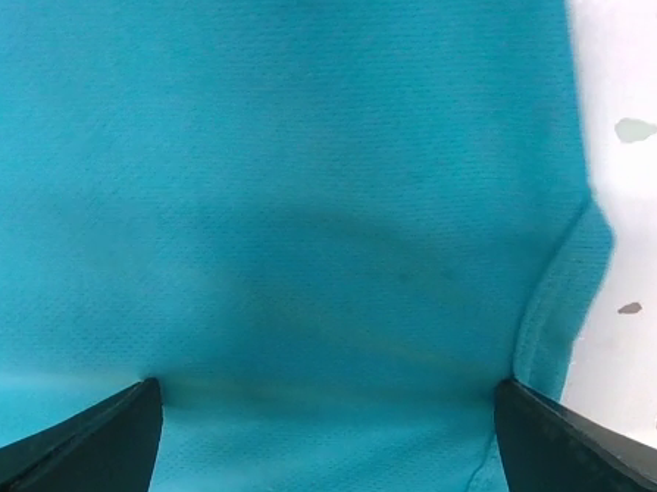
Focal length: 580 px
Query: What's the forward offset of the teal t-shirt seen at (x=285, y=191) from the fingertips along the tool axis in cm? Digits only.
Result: 2.3
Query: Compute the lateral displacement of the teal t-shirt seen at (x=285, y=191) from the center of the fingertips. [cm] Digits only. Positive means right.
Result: -0.9
